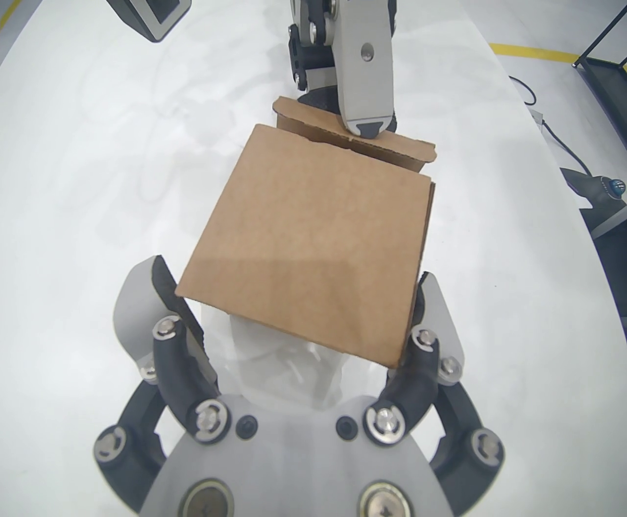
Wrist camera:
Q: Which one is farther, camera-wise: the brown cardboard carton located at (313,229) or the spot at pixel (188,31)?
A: the spot at pixel (188,31)
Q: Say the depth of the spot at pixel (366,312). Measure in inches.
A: 3.2 inches
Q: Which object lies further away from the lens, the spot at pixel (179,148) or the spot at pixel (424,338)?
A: the spot at pixel (179,148)
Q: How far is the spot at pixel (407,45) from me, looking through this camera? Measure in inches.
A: 9.9 inches
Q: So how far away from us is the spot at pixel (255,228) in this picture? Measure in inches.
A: 3.5 inches
